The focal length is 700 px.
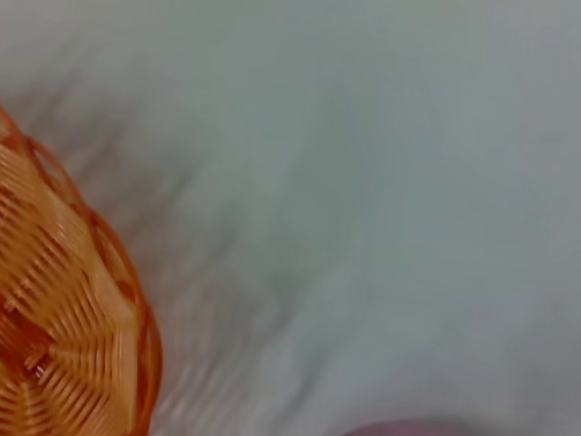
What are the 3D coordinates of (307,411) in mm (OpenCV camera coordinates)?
(6, 62, 227)

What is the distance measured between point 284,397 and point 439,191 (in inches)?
3.33

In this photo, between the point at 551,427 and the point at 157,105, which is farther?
the point at 157,105

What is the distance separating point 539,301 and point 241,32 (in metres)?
0.138

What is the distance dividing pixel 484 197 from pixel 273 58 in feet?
0.291

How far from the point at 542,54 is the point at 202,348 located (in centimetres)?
14.9

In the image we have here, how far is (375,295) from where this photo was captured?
0.755 ft

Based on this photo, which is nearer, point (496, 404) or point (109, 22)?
point (496, 404)

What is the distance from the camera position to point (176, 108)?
255mm

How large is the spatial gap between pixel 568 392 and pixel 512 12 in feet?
0.409

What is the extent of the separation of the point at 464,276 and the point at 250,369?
0.076 m

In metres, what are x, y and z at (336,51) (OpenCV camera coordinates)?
(0.016, -0.059, 0.249)

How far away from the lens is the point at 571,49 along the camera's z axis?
0.233m

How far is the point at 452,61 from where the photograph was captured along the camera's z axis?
9.47 inches

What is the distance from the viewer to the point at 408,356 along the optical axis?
0.224 metres

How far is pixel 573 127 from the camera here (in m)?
0.228

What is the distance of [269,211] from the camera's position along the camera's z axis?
0.242 metres

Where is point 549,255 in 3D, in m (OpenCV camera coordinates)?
(0.081, 0.012, 0.222)

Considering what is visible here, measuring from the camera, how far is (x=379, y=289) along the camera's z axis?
0.230 metres

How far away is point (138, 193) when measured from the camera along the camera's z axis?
0.252 metres

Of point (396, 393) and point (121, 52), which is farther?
point (121, 52)
